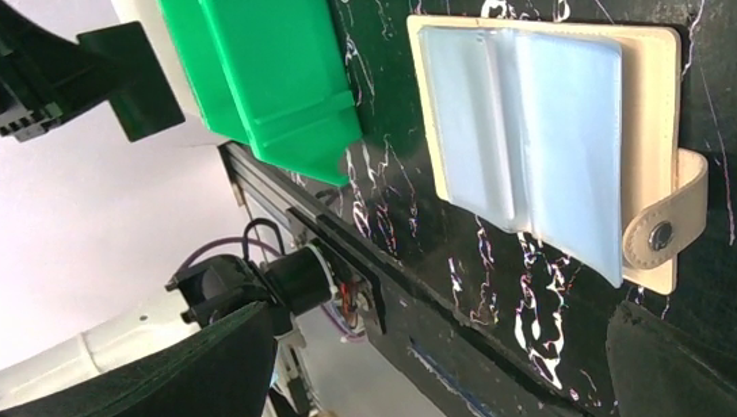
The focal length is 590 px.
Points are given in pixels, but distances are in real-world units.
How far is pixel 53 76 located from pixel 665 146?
0.41m

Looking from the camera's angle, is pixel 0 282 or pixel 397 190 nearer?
pixel 397 190

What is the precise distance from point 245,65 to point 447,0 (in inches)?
5.52

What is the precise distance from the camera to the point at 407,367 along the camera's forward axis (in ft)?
1.83

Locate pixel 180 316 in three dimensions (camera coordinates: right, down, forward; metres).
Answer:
(-0.164, 0.096, 0.541)

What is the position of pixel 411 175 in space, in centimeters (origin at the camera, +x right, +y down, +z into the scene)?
(2.9, -2.2, 38.8)

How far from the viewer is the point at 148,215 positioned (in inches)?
33.32

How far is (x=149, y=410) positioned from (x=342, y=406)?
875 mm

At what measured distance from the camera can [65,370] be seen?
0.51 metres

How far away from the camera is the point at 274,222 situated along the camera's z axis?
767mm

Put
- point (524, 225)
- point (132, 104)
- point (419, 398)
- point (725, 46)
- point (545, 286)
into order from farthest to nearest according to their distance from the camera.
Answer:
point (419, 398), point (132, 104), point (545, 286), point (524, 225), point (725, 46)

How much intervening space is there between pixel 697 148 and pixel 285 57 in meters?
0.26

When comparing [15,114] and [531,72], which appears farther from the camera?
[15,114]

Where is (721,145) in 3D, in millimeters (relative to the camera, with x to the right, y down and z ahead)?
(115, -21, 178)

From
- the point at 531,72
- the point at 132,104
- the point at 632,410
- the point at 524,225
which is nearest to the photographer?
the point at 632,410

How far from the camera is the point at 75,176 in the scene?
0.79 metres

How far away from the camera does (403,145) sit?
381 mm

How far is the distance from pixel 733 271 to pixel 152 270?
0.81m

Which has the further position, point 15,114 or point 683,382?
point 15,114

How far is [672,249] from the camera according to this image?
6.96 inches

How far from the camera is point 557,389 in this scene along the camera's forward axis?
13.16 inches

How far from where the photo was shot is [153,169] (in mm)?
829

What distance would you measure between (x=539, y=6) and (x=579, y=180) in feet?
0.23
